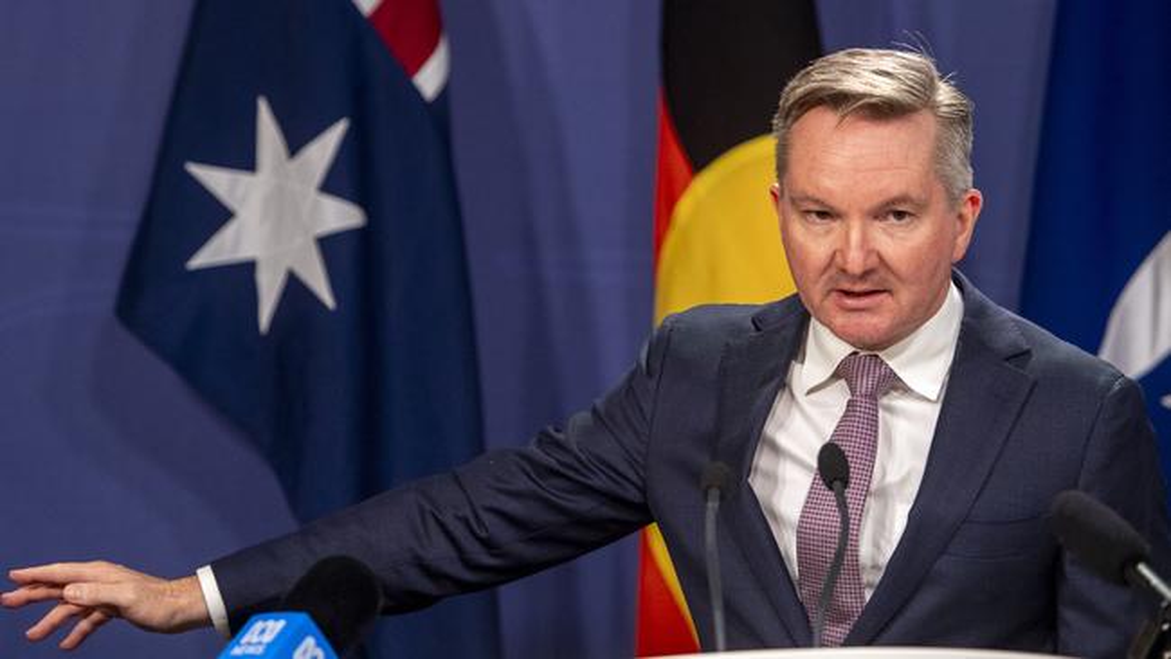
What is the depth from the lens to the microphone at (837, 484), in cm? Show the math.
Opposite edges: (829, 440), (823, 645)
Actual span across the view ≈ 15.5 cm
Apparent span = √((829 − 823)² + (645 − 440)²) = 205 px
Focal length ≈ 5380 px
Distance from the camera = focal length × actual span / apparent span = 5380 × 15.5 / 205 = 406.8 cm
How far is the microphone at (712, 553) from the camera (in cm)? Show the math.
Opposite edges: (716, 461), (714, 651)
Actual span across the view ≈ 14.4 cm
Apparent span = √((716 − 714)² + (651 − 461)²) = 190 px
Distance from the camera = focal length × actual span / apparent span = 5380 × 14.4 / 190 = 407.7 cm
